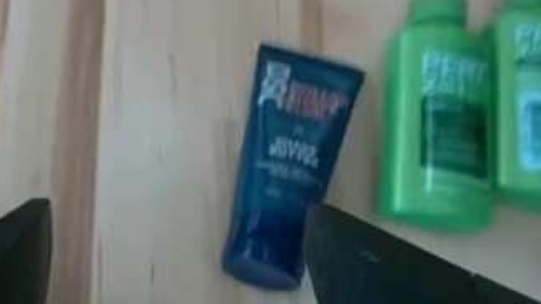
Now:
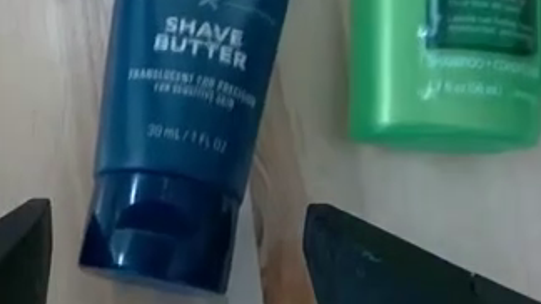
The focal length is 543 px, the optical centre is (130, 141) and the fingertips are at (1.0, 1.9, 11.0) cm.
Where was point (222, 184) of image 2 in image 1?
[300, 222]
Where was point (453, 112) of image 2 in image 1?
[437, 203]
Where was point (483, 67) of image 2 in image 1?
[453, 179]
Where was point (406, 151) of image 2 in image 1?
[414, 228]
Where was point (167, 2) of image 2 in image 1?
[275, 129]
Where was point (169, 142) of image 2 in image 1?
[275, 198]
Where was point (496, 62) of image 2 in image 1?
[462, 177]
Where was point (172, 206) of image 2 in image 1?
[274, 230]
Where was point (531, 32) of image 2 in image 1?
[483, 163]
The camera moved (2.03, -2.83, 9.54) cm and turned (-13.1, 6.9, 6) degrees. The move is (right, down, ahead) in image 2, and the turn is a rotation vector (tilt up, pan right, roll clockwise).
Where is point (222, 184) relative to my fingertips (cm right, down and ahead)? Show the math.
In image 1: (300, 222)
Lens distortion: small
Corrected for the turn = (300, 222) rotated by (13.1, -6.9, -6) degrees = (231, 82)
Parallax in y = 82 - 184 = -102 px
Pixels from centre = 82 - 141 = -59 px
Depth = (focal length × move down - pixels from centre × move ahead) / parallax = (543 × (-2.83) - (-59) × 9.54) / (-102) = (-1536.69 - (-562.86)) / (-102) = -973.83 / (-102) = 9.5 cm
Right of the camera = (x - centre x) × depth / focal length = (222 - 130) × 9.5 / 543 = 1.6 cm
Down from the camera = (y - centre y) × depth / focal length = (184 - 141) × 9.5 / 543 = 0.8 cm
From the fingertips = (right, down, depth) - fingertips = (1.6, 0.8, 9.5) - (1.0, 1.9, 11.0) = (0.6, -1.1, -1.5) cm
Would the fingertips close on that exact spot? maybe
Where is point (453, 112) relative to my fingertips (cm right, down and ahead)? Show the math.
In image 1: (437, 203)
Lens distortion: small
Corrected for the turn = (437, 203) rotated by (13.1, -6.9, -6) degrees = (356, 51)
Parallax in x = 356 - 453 = -97 px
Pixels from centre = 356 - 130 = 226 px
Depth = (focal length × move right - pixels from centre × move ahead) / parallax = (543 × 2.03 - 226 × 9.54) / (-97) = (1102.29 - 2156.04) / (-97) = -1053.75 / (-97) = 10.9 cm
Right of the camera = (x - centre x) × depth / focal length = (453 - 130) × 10.9 / 543 = 6.5 cm
Down from the camera = (y - centre y) × depth / focal length = (112 - 141) × 10.9 / 543 = -0.6 cm
From the fingertips = (right, down, depth) - fingertips = (6.5, -0.6, 10.9) - (1.0, 1.9, 11.0) = (5.5, -2.5, -0.1) cm
Would the fingertips close on that exact spot? no
